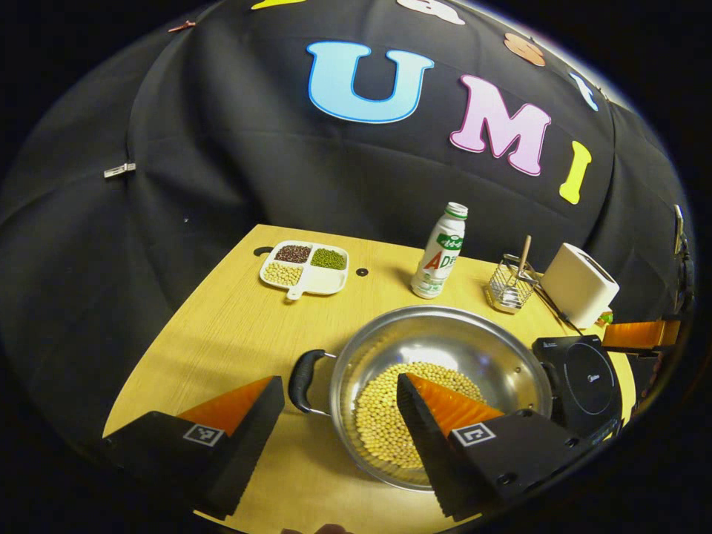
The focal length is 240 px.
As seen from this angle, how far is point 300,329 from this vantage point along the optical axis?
337 millimetres

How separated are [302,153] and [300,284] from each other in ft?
1.319

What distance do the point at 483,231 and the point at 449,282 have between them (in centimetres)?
32.7

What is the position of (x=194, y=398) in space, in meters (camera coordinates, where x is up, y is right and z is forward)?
(-0.179, -0.188, 0.192)

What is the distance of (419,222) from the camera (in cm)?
68.5

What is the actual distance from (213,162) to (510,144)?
883mm

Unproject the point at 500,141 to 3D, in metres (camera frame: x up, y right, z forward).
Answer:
(0.432, 0.450, 0.527)

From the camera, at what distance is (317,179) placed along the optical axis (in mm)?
594

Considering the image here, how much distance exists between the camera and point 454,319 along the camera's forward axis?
1.006 feet

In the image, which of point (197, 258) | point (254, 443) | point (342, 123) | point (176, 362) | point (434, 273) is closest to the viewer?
point (254, 443)

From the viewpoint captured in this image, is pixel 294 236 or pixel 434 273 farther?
pixel 294 236

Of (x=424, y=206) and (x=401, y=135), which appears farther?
(x=424, y=206)

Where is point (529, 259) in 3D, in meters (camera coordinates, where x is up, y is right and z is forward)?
(0.038, 0.698, 0.764)

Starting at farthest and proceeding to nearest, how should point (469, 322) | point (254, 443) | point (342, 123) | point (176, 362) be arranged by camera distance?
point (342, 123), point (469, 322), point (176, 362), point (254, 443)

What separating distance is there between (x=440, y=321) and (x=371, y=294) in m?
0.164

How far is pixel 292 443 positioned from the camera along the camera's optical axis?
7.05 inches

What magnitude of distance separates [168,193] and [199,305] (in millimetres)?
452

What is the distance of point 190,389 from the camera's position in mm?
200

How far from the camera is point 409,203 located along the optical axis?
25.72 inches

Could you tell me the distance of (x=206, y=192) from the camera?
0.534 metres

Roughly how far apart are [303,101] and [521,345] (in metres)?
0.737

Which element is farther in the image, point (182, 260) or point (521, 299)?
point (182, 260)

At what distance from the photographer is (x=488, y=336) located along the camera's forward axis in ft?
0.970
